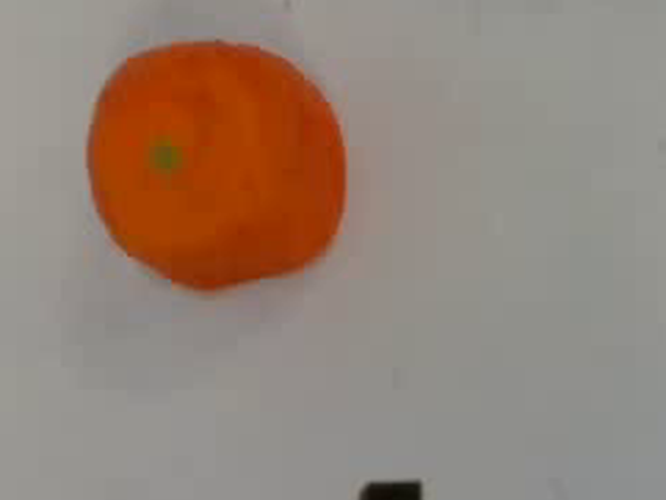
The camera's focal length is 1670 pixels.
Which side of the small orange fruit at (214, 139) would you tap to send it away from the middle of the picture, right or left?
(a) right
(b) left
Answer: (a) right
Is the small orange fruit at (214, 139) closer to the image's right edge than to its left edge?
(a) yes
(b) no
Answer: (b) no
